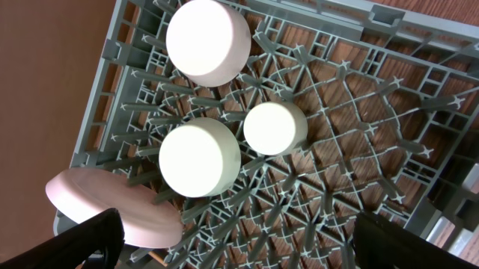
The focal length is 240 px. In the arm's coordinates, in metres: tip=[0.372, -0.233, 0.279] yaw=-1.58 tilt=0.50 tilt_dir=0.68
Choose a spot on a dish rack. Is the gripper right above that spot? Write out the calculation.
Dish rack: at (368, 62)
Spot straight below the gripper: (300, 149)
Offset right in the picture ≈ 0.086 m
Offset up in the picture ≈ 0.119 m
Picture right, in the arm's axes = (cos(yaw), sin(yaw)) = (cos(-1.58), sin(-1.58)) = (-0.009, -1.000)
Picture up, in the arm's axes = (-sin(yaw), cos(yaw)) = (1.000, -0.009)
Move = offset right · picture right + offset up · picture up = 0.086 · (-0.009, -1.000) + 0.119 · (1.000, -0.009) = (0.118, -0.087) m
Target = tip + move = (0.372, -0.233) + (0.118, -0.087) = (0.490, -0.320) m
Length of the move = √(0.118² + (-0.087)²) = 0.147 m
Lined up (within 0.02 m)? 0.147 ≥ 0.02, so no
